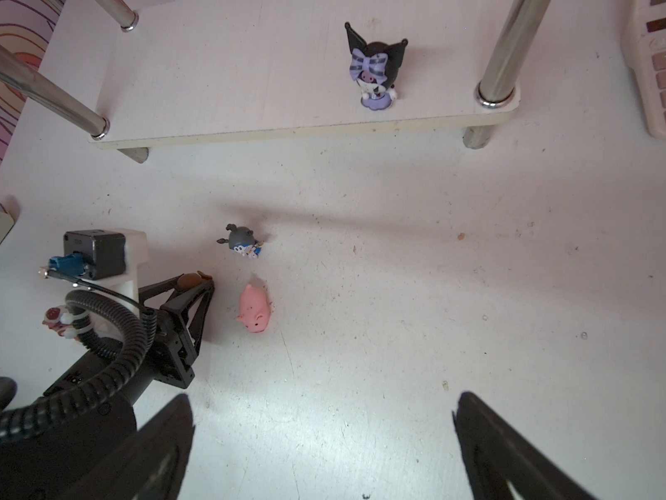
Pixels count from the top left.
### How far is pixel (330, 372) from me, looking through this camera? I need it in m. Digits only.
0.298

### i need the depth for pixel (26, 140)
I need it in m. Digits only.
0.498

### Could you estimate how much farther pixel (252, 211) is from the camera than pixel (640, 417)? I need it in m. Digits only.
0.121

### What's the depth of pixel (166, 322) in this frame? I need it in m. Digits only.
0.243

### Could you estimate how far pixel (193, 411) is from the camera? I need it in m. Digits only.
0.320

### Give me the range from the camera to pixel (332, 199). I need it in m. Digits only.
0.340

### how far apart pixel (166, 322) and pixel (330, 372)
I need it in m. Digits only.
0.166

